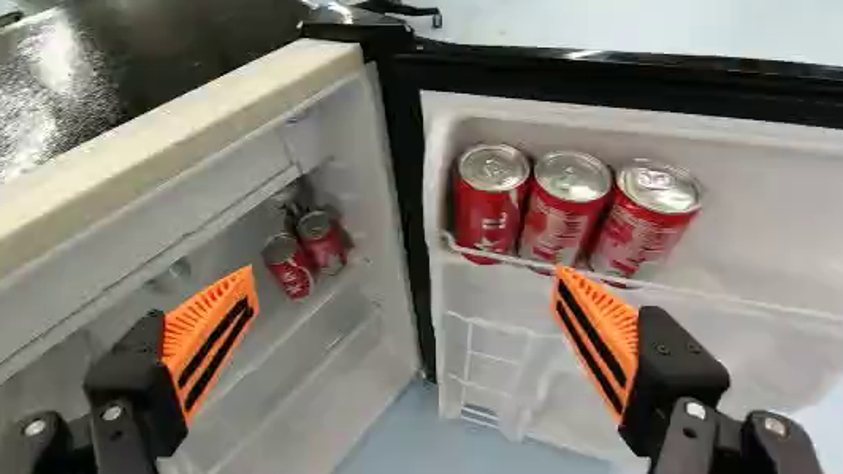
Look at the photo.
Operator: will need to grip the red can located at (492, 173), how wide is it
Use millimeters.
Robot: 53 mm
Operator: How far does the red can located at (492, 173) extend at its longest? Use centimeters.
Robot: 8.8 cm
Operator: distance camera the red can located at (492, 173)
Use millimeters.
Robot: 289 mm
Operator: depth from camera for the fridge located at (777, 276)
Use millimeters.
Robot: 295 mm
